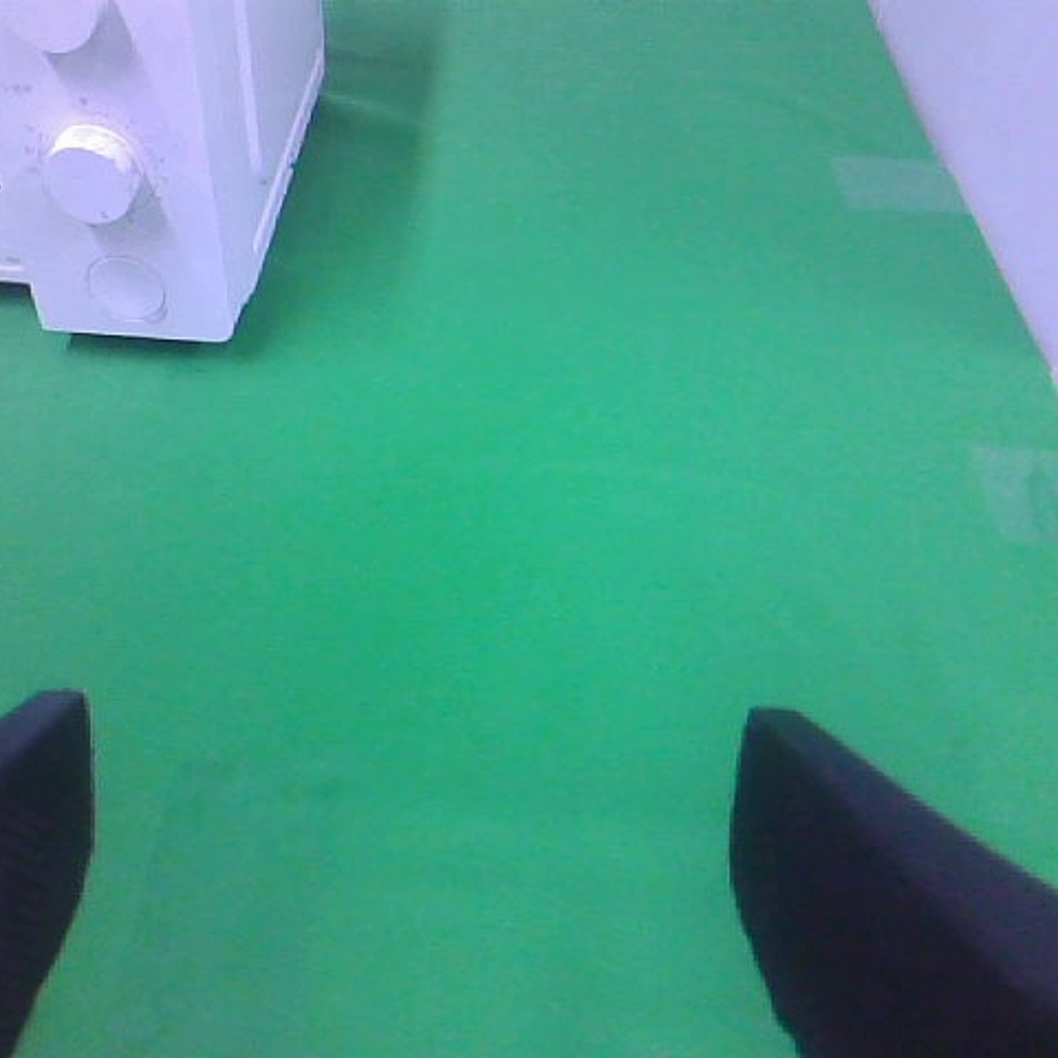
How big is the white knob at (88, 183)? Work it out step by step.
True size ≈ 3.8 cm
Edges: (73, 214), (113, 133)
Size in the image = √((113 - 73)² + (214 - 133)²) = 90 px
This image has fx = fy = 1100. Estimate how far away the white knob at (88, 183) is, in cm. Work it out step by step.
Distance = focal length · true size / size in the image = 1100 · 3.8 / 90 = 46.4 cm
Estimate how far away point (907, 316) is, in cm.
57.8
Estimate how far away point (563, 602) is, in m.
0.45
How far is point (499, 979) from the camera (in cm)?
35.0
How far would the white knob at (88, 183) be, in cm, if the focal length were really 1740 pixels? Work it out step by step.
Distance = focal length · true size / size in the image = 1740 · 3.8 / 90 = 73.5 cm
